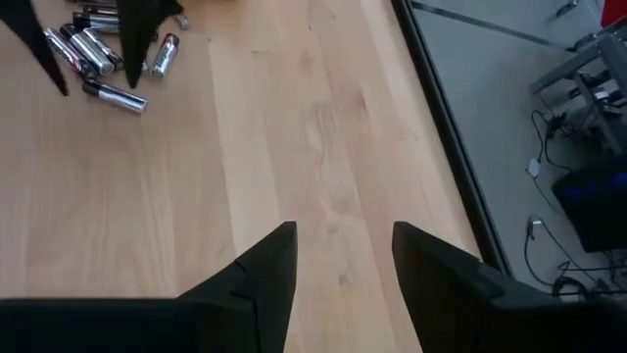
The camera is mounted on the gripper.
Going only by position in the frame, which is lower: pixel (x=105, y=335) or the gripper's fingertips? pixel (x=105, y=335)
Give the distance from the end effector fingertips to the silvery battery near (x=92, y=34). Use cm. 31.0
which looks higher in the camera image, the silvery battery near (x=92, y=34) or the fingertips the silvery battery near (x=92, y=34)
